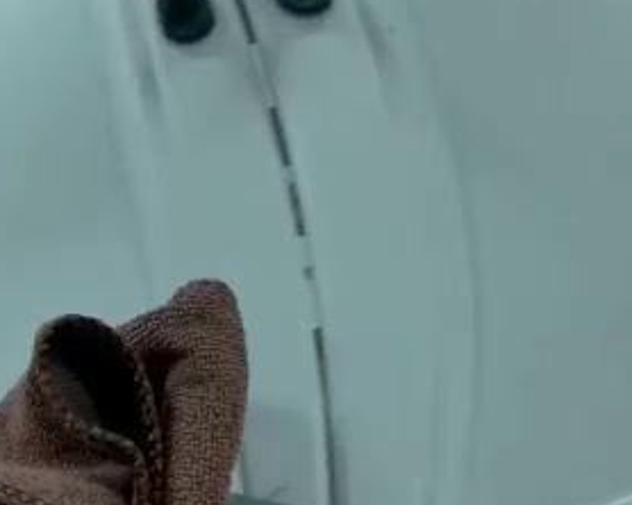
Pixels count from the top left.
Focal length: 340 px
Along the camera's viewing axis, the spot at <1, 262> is 3.8 inches out.
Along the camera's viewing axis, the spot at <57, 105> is 3.9 inches out.
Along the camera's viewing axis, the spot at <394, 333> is 4.5 inches out.
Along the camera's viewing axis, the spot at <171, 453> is 2.1 inches out.
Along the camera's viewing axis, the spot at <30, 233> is 3.9 inches out.
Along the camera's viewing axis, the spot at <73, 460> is 1.9 inches out.
